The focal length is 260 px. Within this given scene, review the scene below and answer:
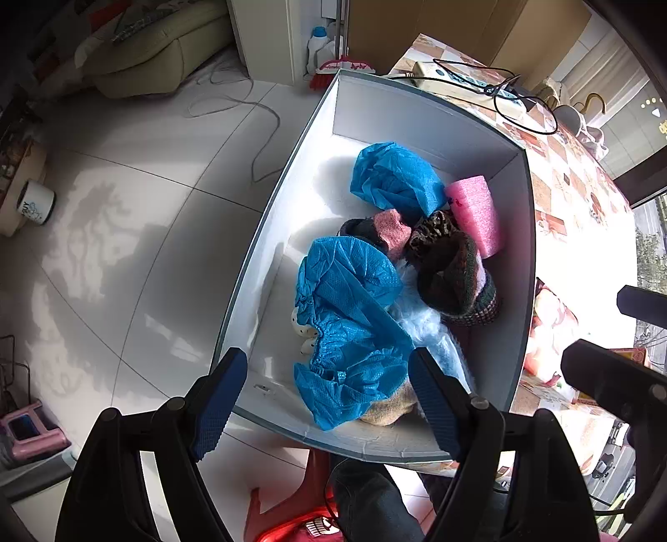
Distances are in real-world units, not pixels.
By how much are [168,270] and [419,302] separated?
904 mm

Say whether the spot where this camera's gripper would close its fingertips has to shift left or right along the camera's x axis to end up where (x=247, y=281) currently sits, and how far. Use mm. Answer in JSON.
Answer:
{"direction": "left", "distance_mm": 49}

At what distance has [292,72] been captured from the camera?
874 millimetres

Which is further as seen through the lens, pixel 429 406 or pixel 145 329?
pixel 145 329

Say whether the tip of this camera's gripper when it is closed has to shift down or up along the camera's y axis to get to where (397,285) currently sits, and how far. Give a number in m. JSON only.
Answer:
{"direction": "up", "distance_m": 0.034}

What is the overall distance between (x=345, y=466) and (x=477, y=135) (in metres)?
0.59

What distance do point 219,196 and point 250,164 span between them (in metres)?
0.17

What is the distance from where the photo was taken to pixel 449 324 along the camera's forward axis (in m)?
0.22

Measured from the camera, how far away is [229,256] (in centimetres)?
82.0

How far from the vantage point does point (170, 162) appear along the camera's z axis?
2.882 feet

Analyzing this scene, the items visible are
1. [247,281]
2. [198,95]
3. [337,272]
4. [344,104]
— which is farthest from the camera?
[198,95]

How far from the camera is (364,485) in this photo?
1.131 feet

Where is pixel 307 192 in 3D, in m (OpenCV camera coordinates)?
(-0.021, -0.096, 0.257)

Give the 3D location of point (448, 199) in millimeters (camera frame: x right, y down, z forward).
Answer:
(105, -74, 196)

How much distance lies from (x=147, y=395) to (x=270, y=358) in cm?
88.9

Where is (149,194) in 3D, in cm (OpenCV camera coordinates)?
(-75.8, -38.5, 85.4)

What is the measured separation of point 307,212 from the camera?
0.831ft

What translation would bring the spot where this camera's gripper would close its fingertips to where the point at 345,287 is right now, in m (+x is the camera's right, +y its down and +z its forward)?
(0.013, -0.032, 0.041)

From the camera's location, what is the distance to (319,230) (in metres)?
0.25

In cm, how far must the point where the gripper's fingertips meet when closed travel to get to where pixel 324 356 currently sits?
4.3

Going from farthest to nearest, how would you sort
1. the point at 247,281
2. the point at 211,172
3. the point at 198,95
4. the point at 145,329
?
1. the point at 198,95
2. the point at 211,172
3. the point at 145,329
4. the point at 247,281

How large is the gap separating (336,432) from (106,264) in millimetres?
1179

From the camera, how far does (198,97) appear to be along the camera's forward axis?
94.4 cm

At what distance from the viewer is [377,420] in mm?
169

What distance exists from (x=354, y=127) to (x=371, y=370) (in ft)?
0.84

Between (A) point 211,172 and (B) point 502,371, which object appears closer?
(B) point 502,371

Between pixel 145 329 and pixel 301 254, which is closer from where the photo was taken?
pixel 301 254
